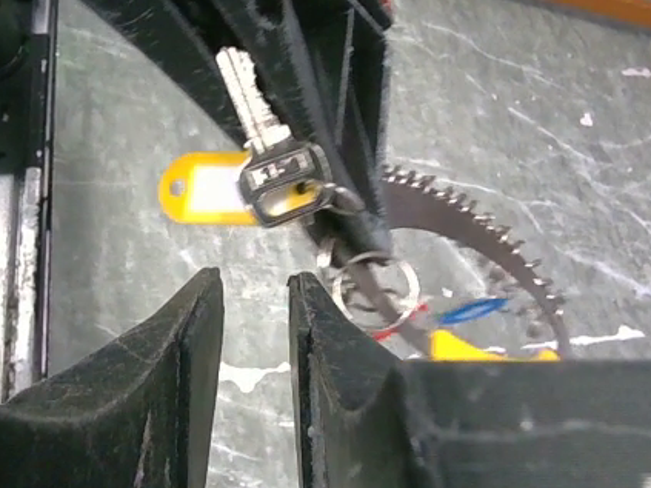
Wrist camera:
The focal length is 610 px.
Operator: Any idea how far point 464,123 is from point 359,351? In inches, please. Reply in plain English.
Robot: From point 464,123 to point 359,351 it is 17.1 inches.
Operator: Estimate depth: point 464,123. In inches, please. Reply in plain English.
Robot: Point 464,123 lies at roughly 19.7 inches from the camera.
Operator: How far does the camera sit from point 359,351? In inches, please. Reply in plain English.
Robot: Point 359,351 lies at roughly 3.7 inches from the camera.
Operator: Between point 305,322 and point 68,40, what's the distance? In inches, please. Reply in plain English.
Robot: The Euclidean distance from point 305,322 to point 68,40 measures 17.2 inches.
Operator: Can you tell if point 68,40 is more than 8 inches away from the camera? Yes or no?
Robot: yes
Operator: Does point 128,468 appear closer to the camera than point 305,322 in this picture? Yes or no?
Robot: yes
